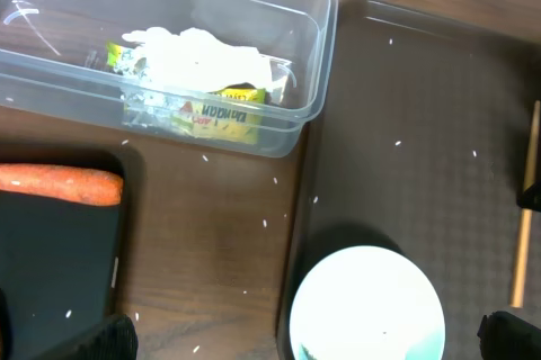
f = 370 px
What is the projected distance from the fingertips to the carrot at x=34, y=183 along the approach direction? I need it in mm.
190 mm or so.

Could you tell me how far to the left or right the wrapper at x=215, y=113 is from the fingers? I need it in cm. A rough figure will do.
Close to 7 cm to the left.

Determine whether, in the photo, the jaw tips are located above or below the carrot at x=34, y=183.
The jaw tips appear below the carrot at x=34, y=183 in the photo.

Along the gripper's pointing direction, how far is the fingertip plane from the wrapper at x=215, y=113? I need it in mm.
About 206 mm.

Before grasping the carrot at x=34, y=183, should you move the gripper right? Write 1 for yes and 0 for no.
0

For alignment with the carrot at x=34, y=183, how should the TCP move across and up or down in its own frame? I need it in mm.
Shift 216 mm to the left and 40 mm down.

